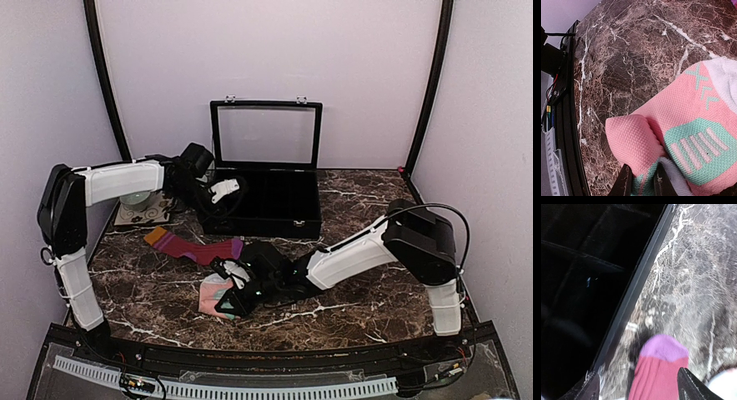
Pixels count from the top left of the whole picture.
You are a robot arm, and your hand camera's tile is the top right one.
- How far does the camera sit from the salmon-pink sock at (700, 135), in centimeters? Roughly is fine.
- I'd say 8 cm.
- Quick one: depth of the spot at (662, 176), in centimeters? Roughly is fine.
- Close to 6 cm.
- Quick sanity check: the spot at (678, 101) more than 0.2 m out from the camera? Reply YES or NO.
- NO.
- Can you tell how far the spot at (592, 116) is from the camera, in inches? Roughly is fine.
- About 7 in.
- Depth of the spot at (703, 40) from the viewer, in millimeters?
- Roughly 119 mm.
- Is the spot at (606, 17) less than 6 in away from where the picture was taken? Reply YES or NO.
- NO.
